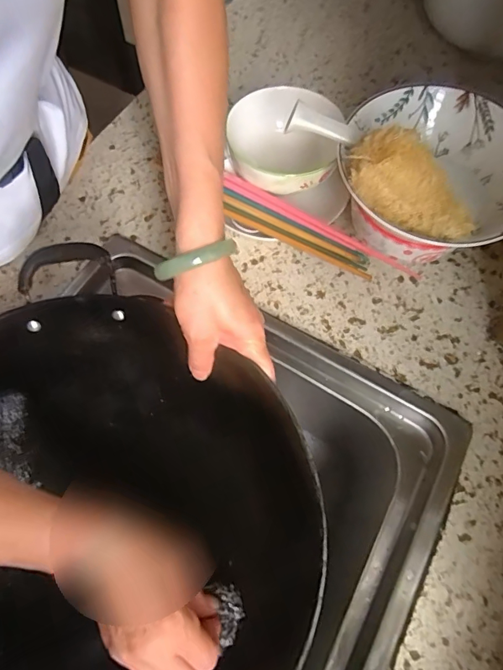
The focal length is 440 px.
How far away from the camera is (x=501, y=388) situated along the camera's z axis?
0.424 metres

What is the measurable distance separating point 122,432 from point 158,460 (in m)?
0.044

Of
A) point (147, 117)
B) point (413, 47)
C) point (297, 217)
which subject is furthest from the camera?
point (413, 47)

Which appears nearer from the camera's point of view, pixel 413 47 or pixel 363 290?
pixel 363 290

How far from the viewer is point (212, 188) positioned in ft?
1.030

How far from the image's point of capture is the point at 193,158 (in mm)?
309

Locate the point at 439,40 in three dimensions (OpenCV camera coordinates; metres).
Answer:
(0.260, -0.413, 0.609)

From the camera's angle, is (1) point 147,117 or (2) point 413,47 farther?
(2) point 413,47

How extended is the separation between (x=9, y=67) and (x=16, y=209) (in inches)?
6.53

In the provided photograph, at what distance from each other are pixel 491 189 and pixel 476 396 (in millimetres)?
193

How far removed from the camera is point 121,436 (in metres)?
0.429

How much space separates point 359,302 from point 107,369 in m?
0.256

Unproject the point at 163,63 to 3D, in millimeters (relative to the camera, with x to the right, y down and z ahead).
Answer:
(-64, -196, 302)

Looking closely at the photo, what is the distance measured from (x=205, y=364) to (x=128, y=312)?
0.260 ft

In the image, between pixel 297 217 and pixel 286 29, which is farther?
pixel 286 29

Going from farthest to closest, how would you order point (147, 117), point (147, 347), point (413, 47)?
1. point (413, 47)
2. point (147, 117)
3. point (147, 347)

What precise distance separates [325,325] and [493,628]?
26.8 centimetres

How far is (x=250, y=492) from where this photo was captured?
15.77 inches

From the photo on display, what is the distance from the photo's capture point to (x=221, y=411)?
1.334 feet

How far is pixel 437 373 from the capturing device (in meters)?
0.426

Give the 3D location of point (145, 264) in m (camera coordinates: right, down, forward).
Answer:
(-0.111, -0.075, 0.447)

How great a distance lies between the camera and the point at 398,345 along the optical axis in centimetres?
43.6

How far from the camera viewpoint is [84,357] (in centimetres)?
39.2
